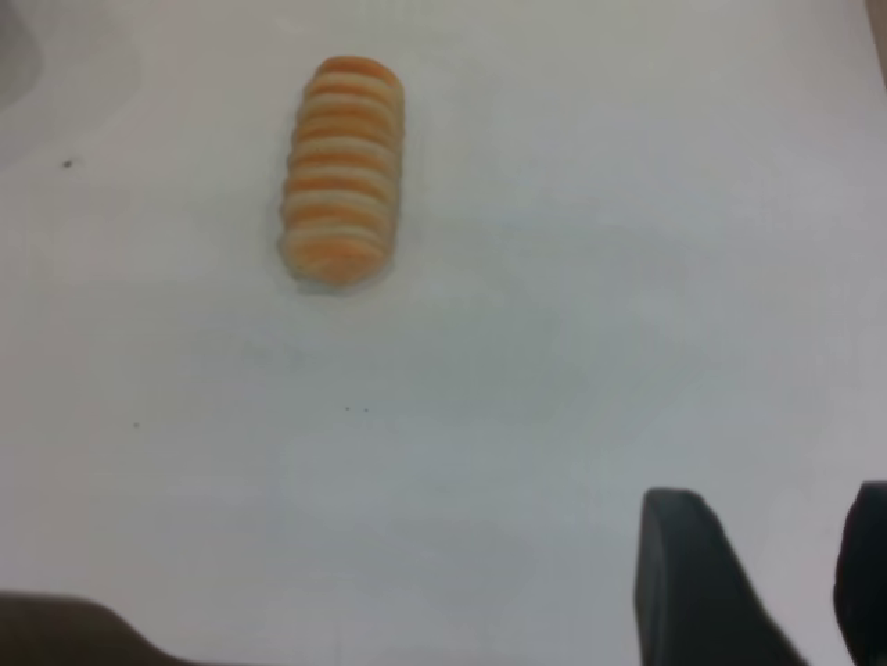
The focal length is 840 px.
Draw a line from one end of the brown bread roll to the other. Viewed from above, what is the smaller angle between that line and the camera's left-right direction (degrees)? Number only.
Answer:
88
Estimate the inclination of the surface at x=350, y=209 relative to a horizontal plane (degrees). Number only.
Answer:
5
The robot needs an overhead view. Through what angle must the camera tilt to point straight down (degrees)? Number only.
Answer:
27
